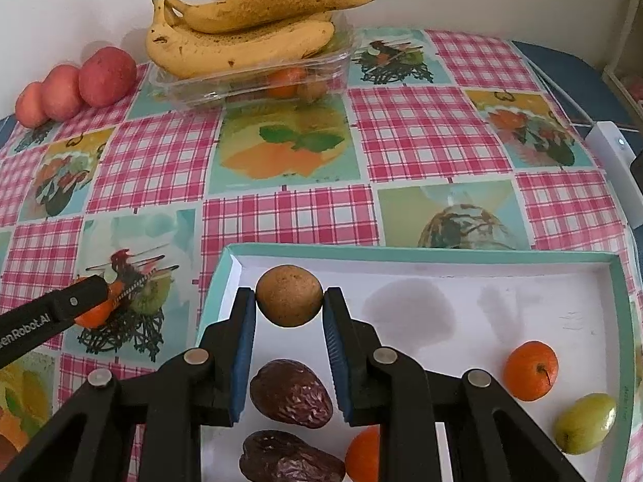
Suppose a sheet of paper hides the photo's left half. Would most of the tray near (457, 309) be hidden?
[a] yes
[b] no
b
Moving the tray near (457, 309) away from the photo's centre by pulling: which side is the puller on, left or right?
[a] right
[b] left
a
